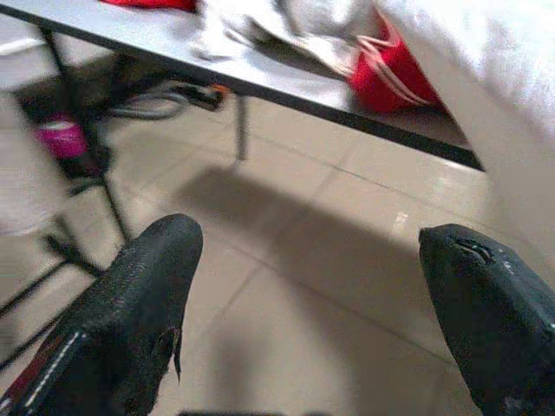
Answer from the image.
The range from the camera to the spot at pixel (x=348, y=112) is 30.8 cm.
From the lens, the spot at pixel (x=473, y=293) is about 7.3 cm away.
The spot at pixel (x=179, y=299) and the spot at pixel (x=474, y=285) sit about 6.2 cm from each other.
